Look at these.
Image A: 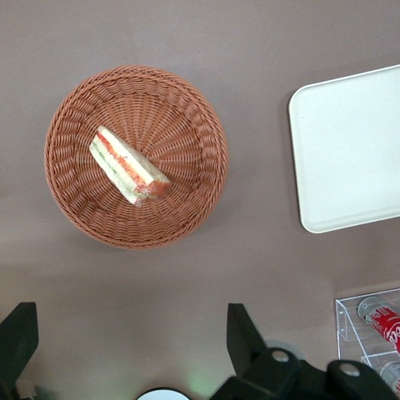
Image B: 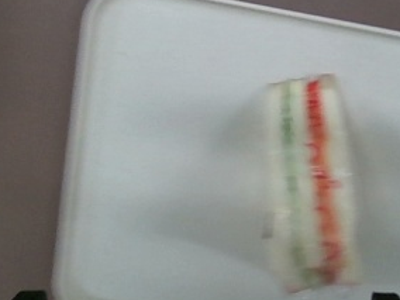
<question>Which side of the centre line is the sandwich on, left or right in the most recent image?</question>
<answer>Right.</answer>
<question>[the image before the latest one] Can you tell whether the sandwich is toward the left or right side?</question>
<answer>Left.</answer>
